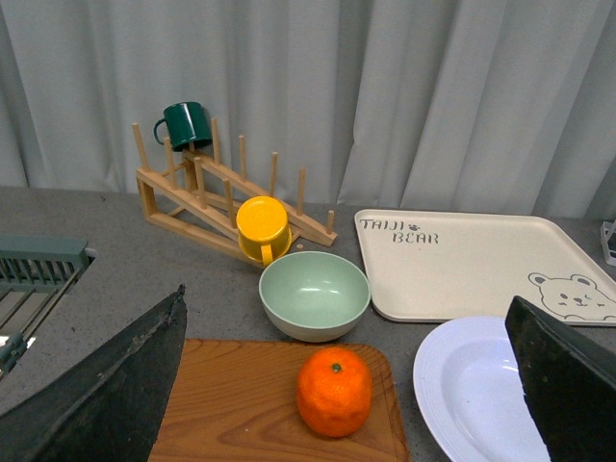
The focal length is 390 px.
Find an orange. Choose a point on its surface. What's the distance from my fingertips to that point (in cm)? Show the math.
Where the fingertips would meet: at (346, 306), depth ≈ 10.2 cm
Orange: at (334, 391), depth ≈ 32.9 cm
Ahead = object depth - fingertip depth = 32.9 - 10.2 = 22.7 cm
Right of the fingertips ≈ 1.3 cm
Down from the fingertips ≈ 11.4 cm
Distance = √(ahead² + right² + down²) = √(22.7² + 1.3² + 11.4²) = 25.4 cm
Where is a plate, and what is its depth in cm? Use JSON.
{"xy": [472, 395], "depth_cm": 41.3}
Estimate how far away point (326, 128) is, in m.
0.669
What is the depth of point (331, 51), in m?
0.603
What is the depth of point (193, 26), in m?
0.601
